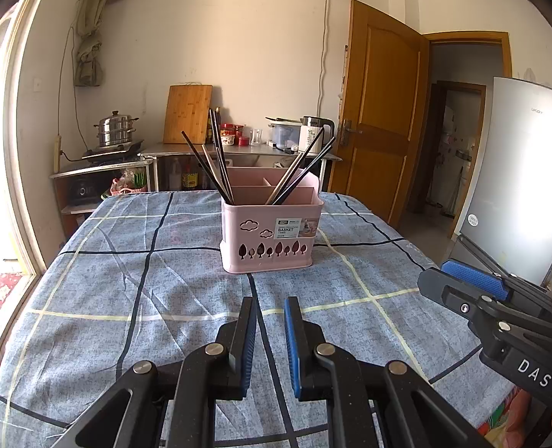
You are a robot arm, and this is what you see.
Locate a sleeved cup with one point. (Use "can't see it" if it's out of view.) can't see it
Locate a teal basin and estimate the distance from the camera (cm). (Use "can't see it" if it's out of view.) can't see it
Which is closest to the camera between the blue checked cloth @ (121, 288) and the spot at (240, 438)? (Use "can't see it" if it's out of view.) Going with the spot at (240, 438).
